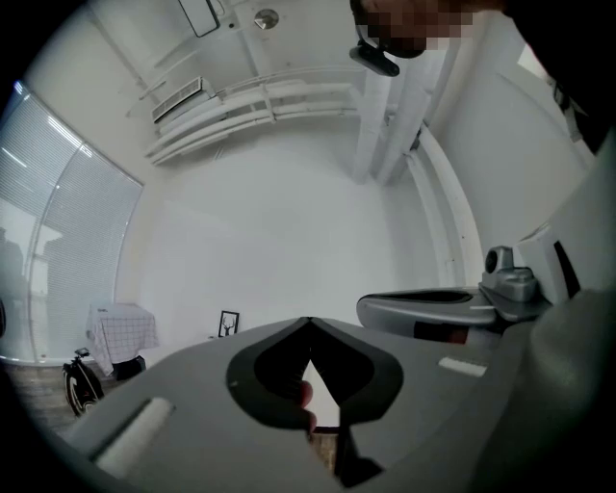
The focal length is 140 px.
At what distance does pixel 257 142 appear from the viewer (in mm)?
1516

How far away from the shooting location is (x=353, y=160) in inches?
48.94

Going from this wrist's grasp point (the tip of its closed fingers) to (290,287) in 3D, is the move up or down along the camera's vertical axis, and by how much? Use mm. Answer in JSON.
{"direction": "down", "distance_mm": 237}

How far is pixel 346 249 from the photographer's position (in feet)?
3.34

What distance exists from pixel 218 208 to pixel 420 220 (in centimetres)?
184.3

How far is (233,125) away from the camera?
1.23 metres

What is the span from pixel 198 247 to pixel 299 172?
1.20 metres

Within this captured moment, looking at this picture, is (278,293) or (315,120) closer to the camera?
(278,293)

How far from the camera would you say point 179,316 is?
1031 mm

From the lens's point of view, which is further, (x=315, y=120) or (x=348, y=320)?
(x=315, y=120)

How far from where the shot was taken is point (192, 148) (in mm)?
1415

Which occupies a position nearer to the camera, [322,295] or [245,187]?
[322,295]

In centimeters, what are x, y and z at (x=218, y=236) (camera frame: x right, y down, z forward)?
(-82.1, -8.9, 120.0)

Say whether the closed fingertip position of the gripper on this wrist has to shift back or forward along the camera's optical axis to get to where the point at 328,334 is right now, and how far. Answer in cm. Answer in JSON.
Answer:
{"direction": "back", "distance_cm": 2.8}

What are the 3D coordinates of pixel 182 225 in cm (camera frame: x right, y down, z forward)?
(-140.7, -22.8, 132.2)

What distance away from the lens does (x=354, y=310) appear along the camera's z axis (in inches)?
35.23

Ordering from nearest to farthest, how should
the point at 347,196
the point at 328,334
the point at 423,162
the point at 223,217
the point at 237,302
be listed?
the point at 328,334
the point at 423,162
the point at 237,302
the point at 347,196
the point at 223,217

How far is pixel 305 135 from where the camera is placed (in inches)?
56.62

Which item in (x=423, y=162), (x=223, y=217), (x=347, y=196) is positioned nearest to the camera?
(x=423, y=162)

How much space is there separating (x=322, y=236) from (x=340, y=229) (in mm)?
140

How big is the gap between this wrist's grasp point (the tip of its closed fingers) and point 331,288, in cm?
89.1

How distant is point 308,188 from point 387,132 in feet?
2.49

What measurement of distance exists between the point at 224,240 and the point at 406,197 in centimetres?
162.1

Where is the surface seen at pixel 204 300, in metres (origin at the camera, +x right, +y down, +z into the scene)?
(-0.882, 0.468, 1.043)

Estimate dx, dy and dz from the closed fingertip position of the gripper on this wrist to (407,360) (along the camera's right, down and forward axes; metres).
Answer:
(0.035, -0.004, -0.065)

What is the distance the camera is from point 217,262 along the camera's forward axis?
1127mm

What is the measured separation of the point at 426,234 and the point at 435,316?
4.111 feet
